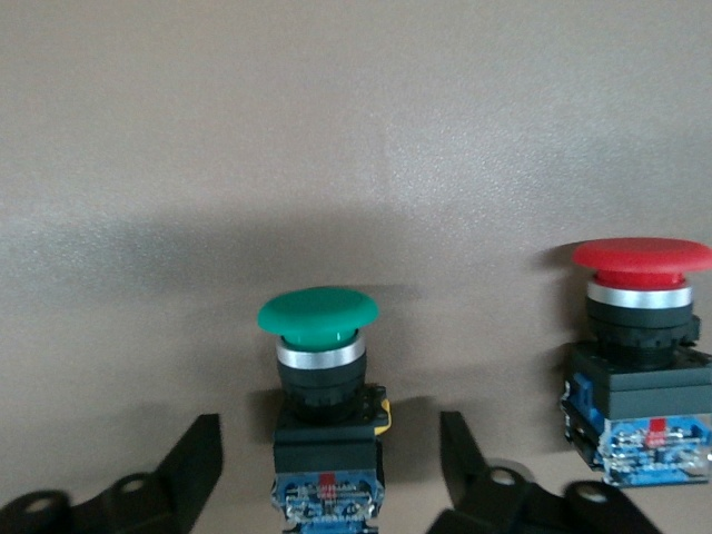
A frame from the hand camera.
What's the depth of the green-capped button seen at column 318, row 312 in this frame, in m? Approximately 0.134 meters.
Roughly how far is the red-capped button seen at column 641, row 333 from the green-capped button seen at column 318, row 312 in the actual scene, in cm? About 10.0 centimeters, straight-line.
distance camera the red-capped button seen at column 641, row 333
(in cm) Roughly 13.1 centimeters.
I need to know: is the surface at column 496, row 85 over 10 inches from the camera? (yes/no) no
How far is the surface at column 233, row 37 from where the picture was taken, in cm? It's 14.6 centimeters away.
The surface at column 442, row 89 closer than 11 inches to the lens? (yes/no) yes
